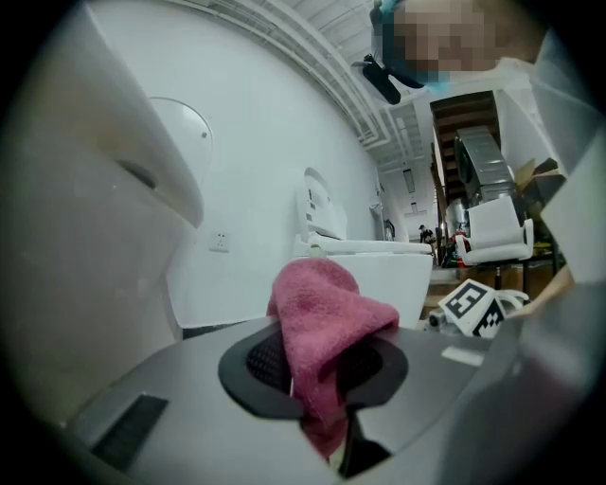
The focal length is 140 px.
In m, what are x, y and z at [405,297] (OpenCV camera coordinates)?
(0.355, 0.201, 0.421)

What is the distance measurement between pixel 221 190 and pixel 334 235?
72.0 centimetres

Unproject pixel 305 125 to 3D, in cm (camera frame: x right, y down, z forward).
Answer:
(0.8, -107.0, 111.3)

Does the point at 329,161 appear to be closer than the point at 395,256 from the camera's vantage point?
No

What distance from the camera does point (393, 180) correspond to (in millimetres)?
3443

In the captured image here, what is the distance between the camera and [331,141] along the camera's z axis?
1.442m

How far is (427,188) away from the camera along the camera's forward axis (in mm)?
3455

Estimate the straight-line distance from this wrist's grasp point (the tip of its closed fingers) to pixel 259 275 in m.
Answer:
0.630

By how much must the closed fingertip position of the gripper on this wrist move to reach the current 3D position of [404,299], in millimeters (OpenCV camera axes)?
(344, 155, 311)

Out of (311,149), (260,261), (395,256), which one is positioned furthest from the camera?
(311,149)

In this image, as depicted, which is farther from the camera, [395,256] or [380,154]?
[380,154]

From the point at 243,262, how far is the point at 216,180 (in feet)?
1.329

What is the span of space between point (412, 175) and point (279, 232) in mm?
4093

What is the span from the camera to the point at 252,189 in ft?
2.300

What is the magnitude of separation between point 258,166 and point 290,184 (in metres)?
0.242

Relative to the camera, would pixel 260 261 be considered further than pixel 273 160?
No

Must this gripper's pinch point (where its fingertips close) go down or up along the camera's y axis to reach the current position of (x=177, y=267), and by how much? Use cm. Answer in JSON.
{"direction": "down", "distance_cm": 4.8}

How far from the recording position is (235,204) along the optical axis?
24.81 inches

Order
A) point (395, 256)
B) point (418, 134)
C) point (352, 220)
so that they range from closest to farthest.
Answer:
point (395, 256)
point (352, 220)
point (418, 134)

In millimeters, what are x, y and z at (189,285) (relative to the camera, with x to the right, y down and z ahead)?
(-445, 175, 455)

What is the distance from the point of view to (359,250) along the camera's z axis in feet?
1.621

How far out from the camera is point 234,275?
1.948ft

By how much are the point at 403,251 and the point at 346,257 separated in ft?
0.671

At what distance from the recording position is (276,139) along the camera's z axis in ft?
2.810

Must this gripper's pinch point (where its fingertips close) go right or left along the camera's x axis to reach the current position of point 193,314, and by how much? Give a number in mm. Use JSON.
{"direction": "left", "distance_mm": 447}

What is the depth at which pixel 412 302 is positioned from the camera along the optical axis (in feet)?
1.367

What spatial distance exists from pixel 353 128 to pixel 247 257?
9.161ft
